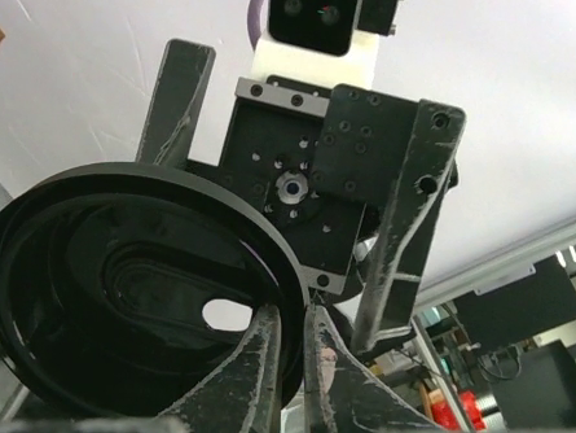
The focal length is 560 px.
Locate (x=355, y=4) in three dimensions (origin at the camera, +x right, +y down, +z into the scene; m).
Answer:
(0.031, -0.097, 0.259)

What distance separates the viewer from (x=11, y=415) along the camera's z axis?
622 mm

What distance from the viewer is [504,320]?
1.018 metres

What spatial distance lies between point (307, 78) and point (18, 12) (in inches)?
24.27

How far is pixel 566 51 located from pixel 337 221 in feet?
2.036

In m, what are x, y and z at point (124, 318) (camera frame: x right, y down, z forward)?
(-0.048, 0.030, 0.165)

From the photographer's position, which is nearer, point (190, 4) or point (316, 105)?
point (316, 105)

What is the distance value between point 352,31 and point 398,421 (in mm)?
227

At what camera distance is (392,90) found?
764mm

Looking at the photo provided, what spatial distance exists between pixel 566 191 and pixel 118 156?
660 mm

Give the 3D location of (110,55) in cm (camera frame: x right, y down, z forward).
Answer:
(-23.8, -21.6, 76.4)

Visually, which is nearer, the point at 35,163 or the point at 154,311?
the point at 154,311

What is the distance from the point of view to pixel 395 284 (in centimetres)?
24.1

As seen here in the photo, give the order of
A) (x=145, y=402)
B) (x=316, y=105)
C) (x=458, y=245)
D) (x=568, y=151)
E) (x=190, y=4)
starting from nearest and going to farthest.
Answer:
(x=145, y=402) → (x=316, y=105) → (x=190, y=4) → (x=568, y=151) → (x=458, y=245)

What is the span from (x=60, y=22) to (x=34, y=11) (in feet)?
0.113

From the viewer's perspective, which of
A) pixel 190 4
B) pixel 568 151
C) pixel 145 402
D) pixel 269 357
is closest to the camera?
pixel 269 357

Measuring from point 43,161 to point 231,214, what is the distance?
776 mm

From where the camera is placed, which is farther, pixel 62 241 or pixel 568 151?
pixel 568 151

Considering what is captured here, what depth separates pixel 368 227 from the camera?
27.0 centimetres

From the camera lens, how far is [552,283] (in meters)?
1.001

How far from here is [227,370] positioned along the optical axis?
3.76 inches

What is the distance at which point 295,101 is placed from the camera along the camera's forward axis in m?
0.271

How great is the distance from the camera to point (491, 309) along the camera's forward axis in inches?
40.31
